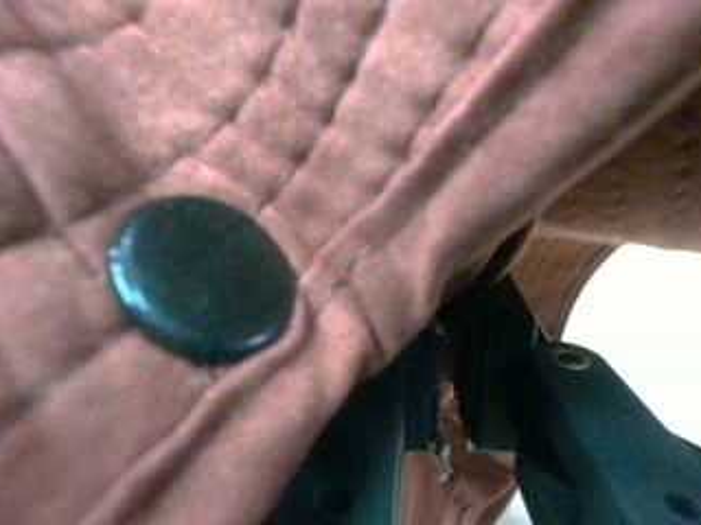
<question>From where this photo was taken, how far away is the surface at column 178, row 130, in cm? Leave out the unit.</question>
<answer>6.7</answer>
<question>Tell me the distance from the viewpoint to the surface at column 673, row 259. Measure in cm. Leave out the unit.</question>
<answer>39.2</answer>
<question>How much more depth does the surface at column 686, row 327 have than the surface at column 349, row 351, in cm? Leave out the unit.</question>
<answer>27.1</answer>
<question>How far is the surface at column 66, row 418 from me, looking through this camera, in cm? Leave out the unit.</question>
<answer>5.2</answer>
